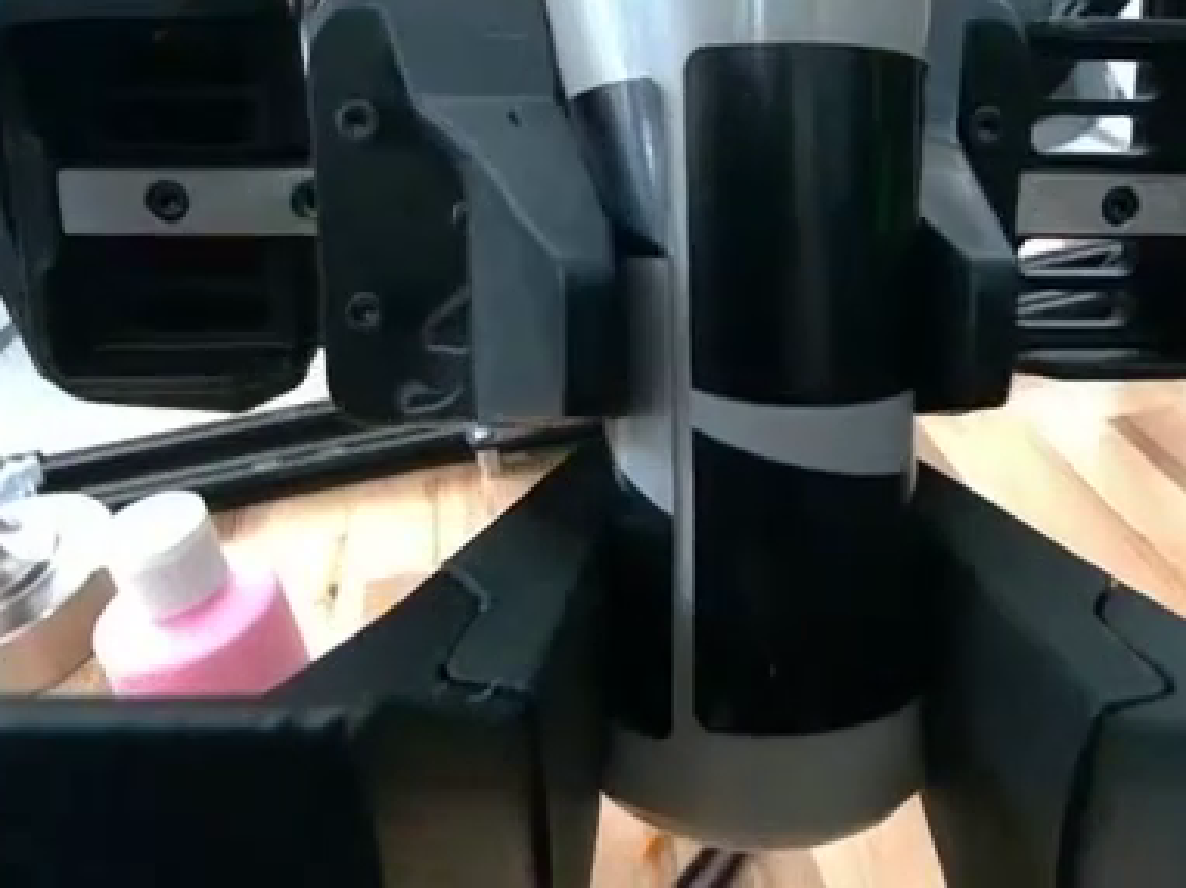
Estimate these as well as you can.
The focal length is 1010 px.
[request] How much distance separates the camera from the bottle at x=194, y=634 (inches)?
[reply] Roughly 10.4 in from the viewpoint.
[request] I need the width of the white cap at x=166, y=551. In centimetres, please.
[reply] 2.8 cm wide.
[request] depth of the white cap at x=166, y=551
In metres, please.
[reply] I'd estimate 0.264 m.
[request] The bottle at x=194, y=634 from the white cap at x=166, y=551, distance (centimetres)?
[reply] The distance is about 2.3 cm.
